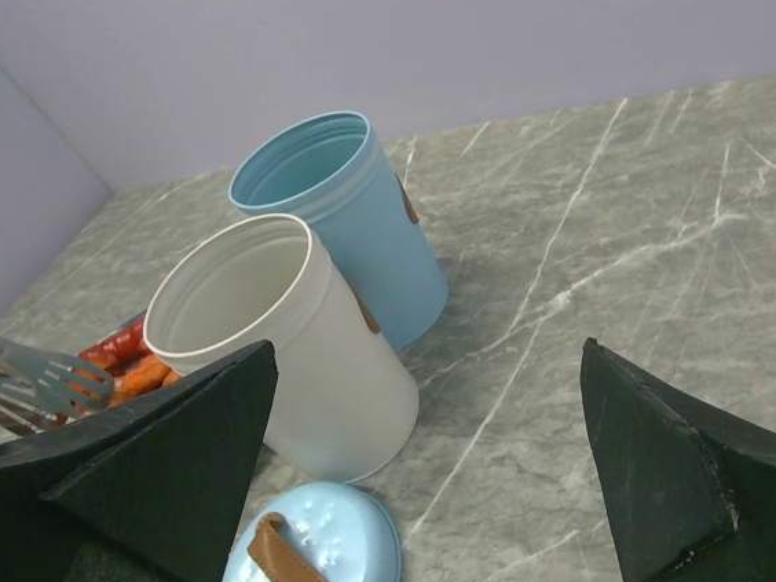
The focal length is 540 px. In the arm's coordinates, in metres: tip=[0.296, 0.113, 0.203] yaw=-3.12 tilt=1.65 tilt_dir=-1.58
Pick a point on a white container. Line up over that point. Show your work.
White container: pixel (289, 347)
Spot straight below the gripper: (568, 576)
Gap right in the image ≈ -0.104 m
Gap up in the image ≈ 0.081 m
Image right, in the arm's axes = (cos(yaw), sin(yaw)) = (cos(-3.12), sin(-3.12)) = (-1.000, -0.022)
Image up, in the arm's axes = (-sin(yaw), cos(yaw)) = (0.022, -1.000)
Move = gap right × image right + gap up × image up = -0.104 × (-1.000, -0.022) + 0.081 × (0.022, -1.000) = (0.106, -0.079) m
Target = tip + move = (0.296, 0.113) + (0.106, -0.079) = (0.402, 0.034) m
Distance to move = √(0.106² + (-0.079)²) = 0.132 m
Already lined up (within 0.02 m)? 0.132 ≥ 0.02, so no
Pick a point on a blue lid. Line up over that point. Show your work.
Blue lid: pixel (321, 566)
Spot straight below the gripper: (568, 576)
Gap right in the image ≈ -0.132 m
Gap up in the image ≈ 0.010 m
Image right, in the arm's axes = (cos(yaw), sin(yaw)) = (cos(-3.12), sin(-3.12)) = (-1.000, -0.022)
Image up, in the arm's axes = (-sin(yaw), cos(yaw)) = (0.022, -1.000)
Move = gap right × image right + gap up × image up = -0.132 × (-1.000, -0.022) + 0.010 × (0.022, -1.000) = (0.132, -0.007) m
Target = tip + move = (0.296, 0.113) + (0.132, -0.007) = (0.428, 0.106) m
Distance to move = √(0.132² + (-0.007)²) = 0.132 m
Already lined up (within 0.02 m)? 0.132 ≥ 0.02, so no
